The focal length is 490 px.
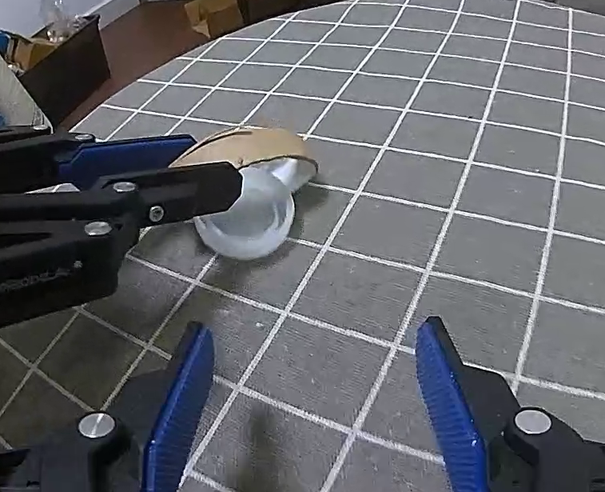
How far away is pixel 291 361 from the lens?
160 mm

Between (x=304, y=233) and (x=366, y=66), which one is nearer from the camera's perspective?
(x=304, y=233)

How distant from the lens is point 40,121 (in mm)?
660

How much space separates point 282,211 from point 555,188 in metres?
0.115

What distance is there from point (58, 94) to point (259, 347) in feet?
5.063

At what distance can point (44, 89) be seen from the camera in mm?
1337

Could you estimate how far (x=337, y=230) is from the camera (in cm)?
19.5

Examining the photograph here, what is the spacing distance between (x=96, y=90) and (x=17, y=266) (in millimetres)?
1676

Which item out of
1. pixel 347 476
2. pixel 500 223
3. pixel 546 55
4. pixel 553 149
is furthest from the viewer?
pixel 546 55

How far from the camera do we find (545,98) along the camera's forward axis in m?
0.228

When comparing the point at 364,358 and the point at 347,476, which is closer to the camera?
the point at 347,476

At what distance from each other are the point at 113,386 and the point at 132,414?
90mm

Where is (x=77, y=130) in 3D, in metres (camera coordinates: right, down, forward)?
(-0.148, -0.073, 0.293)

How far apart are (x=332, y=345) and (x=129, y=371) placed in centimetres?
7.4

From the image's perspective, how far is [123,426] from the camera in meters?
0.078

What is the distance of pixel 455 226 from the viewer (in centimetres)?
18.5

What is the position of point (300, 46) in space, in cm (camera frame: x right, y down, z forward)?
(-0.1, -13.3, 31.0)

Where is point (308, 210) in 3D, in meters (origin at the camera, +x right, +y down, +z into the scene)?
(0.002, -0.015, 0.206)

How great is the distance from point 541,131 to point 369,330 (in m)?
0.134

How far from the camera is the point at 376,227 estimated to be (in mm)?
192

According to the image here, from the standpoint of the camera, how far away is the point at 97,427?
76mm

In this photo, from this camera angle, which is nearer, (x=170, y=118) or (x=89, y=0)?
(x=170, y=118)

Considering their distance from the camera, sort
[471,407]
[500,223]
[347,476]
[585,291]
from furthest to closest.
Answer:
[500,223] → [585,291] → [347,476] → [471,407]
